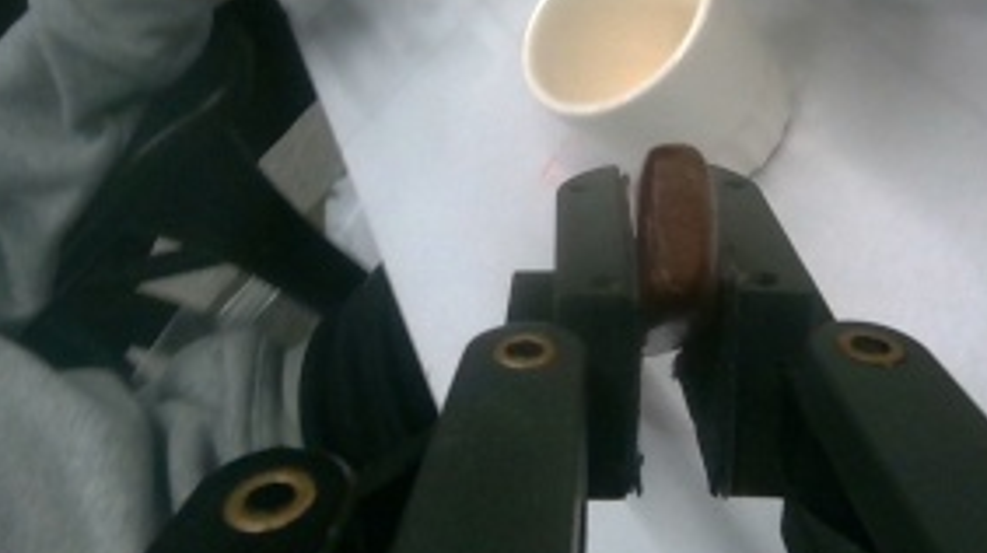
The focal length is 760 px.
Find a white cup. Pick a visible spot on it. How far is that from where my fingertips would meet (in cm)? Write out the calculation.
Where the fingertips would meet: pixel (643, 229), depth ≈ 11.2 cm
White cup: pixel (652, 103), depth ≈ 20.3 cm
Forward = object depth − fingertip depth = 20.3 − 11.2 = 9.1 cm
Right of the fingertips ≈ 1.0 cm
Down from the fingertips ≈ -2.8 cm
Total distance = √(forward² + right² + down²) = √(9.1² + 1.0² + (-2.8)²) = 9.6 cm
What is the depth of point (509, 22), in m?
0.36
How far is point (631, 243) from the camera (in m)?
0.09
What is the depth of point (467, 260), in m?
0.31
